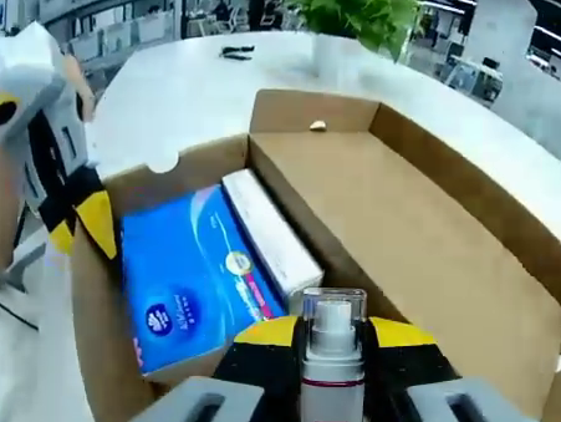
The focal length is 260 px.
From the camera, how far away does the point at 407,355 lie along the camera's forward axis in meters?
0.068

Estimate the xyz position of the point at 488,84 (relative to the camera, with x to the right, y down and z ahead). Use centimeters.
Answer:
(298.0, -190.0, 262.1)

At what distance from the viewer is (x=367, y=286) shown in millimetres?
123

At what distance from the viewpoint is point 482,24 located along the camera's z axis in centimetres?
298.6

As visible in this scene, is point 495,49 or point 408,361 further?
point 495,49

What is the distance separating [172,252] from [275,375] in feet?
0.419

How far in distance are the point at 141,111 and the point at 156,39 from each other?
1.897 metres

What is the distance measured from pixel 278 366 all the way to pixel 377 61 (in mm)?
1185

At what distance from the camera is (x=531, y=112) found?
1779 millimetres

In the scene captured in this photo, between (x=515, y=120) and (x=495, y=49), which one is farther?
(x=495, y=49)

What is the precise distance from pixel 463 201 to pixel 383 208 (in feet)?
0.334

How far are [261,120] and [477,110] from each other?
82.9 cm

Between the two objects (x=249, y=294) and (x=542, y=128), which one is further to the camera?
(x=542, y=128)

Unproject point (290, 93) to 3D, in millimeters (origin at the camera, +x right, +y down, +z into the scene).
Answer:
(6, -103, 215)

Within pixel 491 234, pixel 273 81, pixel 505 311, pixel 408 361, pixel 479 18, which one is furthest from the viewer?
pixel 479 18

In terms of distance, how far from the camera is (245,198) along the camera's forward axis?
0.198m

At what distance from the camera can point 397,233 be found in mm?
153

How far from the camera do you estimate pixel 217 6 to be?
3932 millimetres

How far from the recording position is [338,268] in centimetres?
14.2

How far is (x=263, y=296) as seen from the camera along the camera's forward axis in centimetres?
15.1

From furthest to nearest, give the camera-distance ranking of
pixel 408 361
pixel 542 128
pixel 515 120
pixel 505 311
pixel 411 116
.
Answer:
pixel 515 120
pixel 542 128
pixel 411 116
pixel 505 311
pixel 408 361

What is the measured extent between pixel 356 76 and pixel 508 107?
308.6 cm

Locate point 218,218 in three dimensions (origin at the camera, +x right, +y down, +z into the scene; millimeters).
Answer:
(-47, 6, 194)
